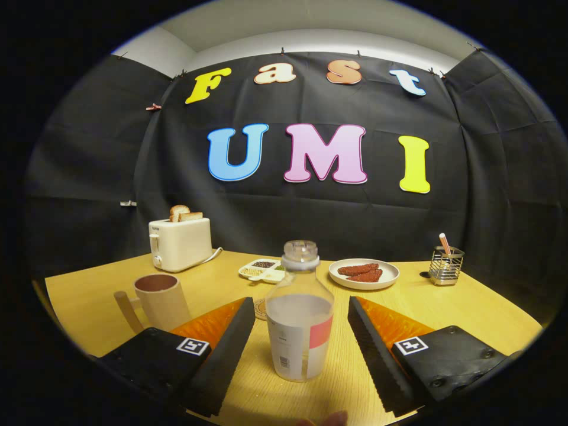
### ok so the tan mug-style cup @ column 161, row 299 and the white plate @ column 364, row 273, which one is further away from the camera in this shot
The farther one is the white plate.

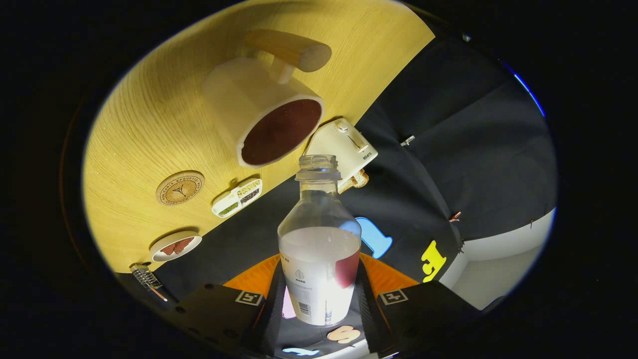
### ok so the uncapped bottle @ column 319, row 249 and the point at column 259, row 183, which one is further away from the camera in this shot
The farther one is the point at column 259, row 183.

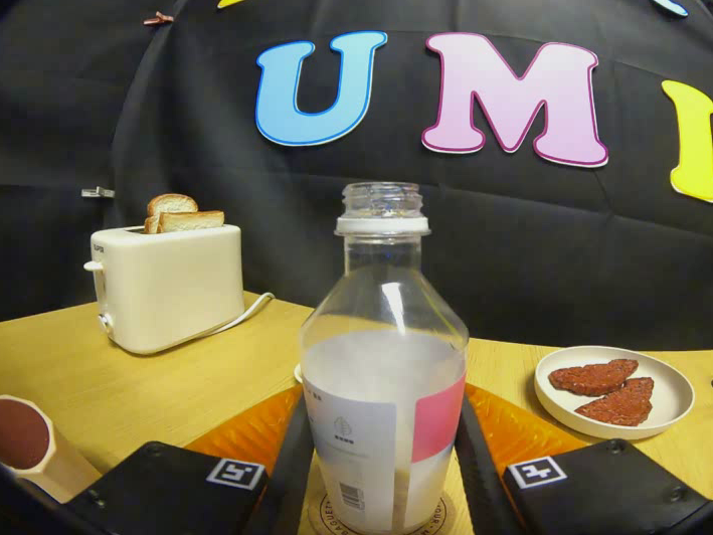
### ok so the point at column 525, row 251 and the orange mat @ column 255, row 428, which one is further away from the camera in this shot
The farther one is the point at column 525, row 251.

